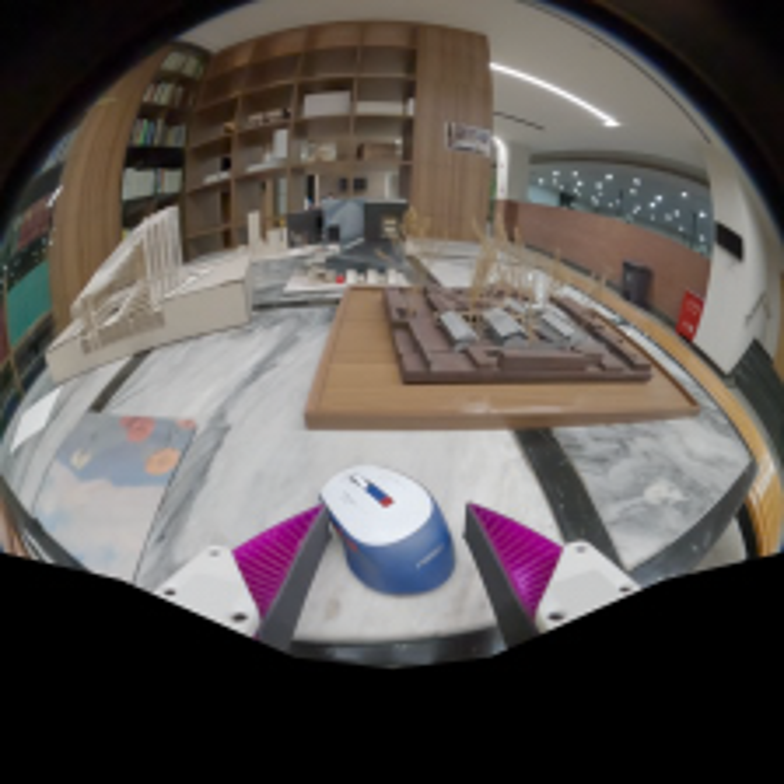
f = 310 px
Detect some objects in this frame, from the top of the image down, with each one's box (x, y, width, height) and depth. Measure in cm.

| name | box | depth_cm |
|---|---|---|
| white architectural model | [248, 210, 39, 49] | 135.8 |
| white architectural model | [284, 256, 126, 38] | 68.1 |
| black trash bin | [623, 259, 28, 49] | 309.0 |
| brown architectural model | [385, 284, 266, 101] | 38.8 |
| wooden tray | [304, 287, 396, 143] | 33.4 |

